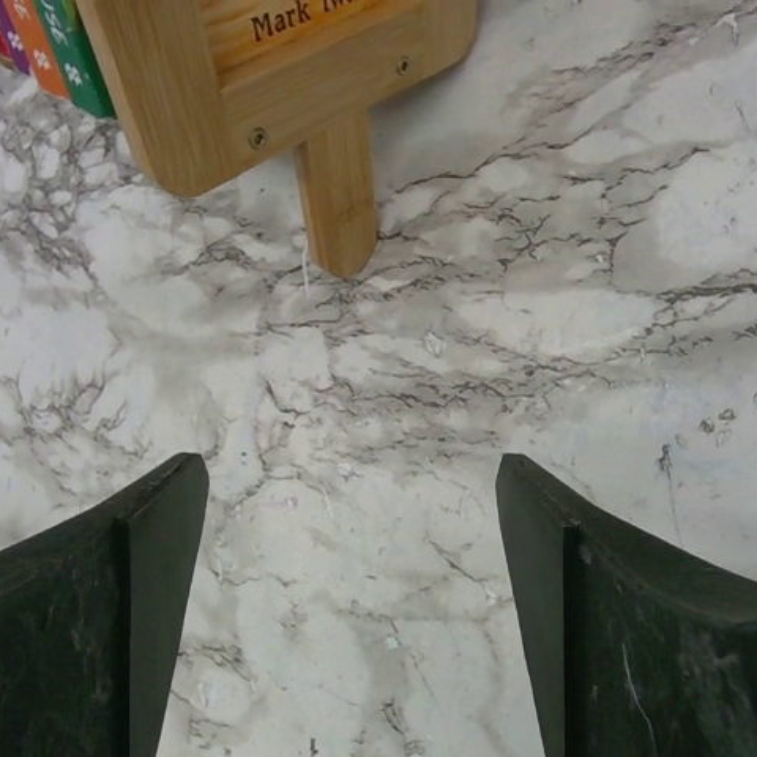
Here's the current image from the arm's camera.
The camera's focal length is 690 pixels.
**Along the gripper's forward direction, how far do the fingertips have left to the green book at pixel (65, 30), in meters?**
Roughly 0.133 meters.

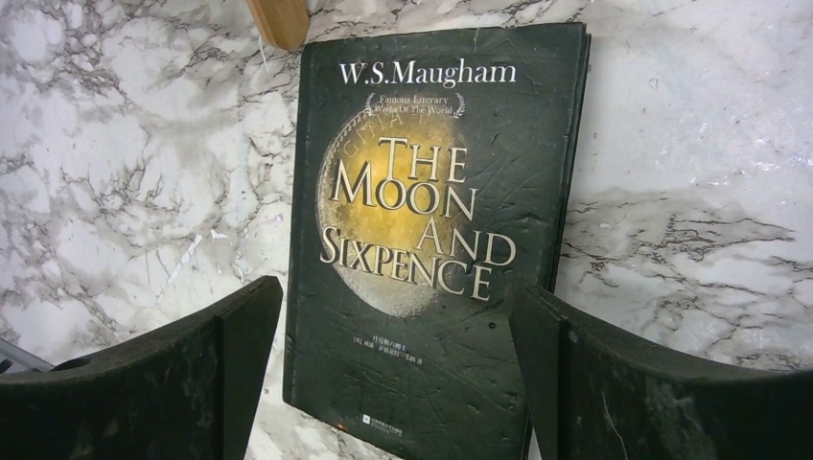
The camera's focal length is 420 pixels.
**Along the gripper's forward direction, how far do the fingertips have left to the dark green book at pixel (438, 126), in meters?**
Roughly 0.081 meters.

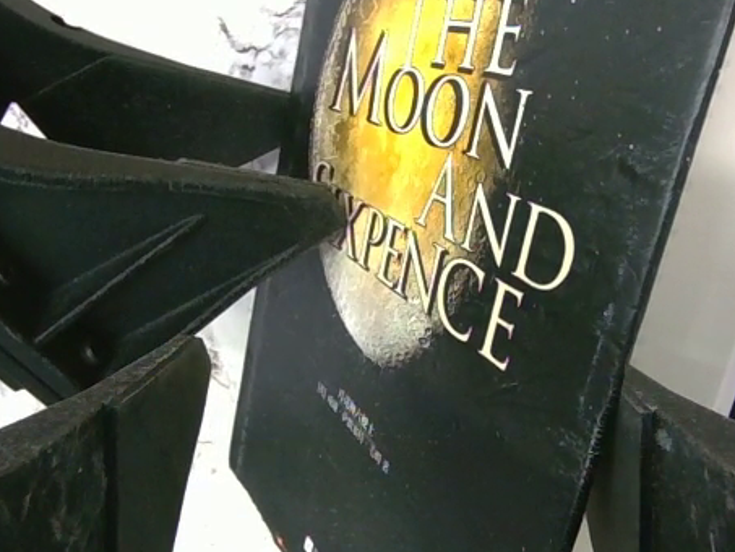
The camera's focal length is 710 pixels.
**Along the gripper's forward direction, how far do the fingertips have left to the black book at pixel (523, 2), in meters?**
Roughly 0.037 meters.

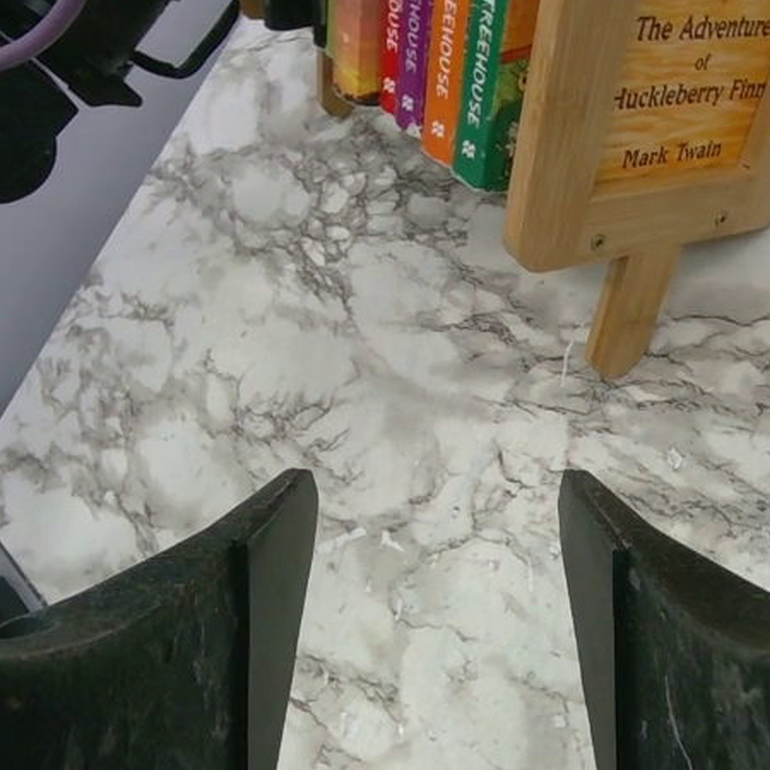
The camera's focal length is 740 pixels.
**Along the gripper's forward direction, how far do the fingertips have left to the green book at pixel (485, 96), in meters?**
Roughly 0.176 meters.

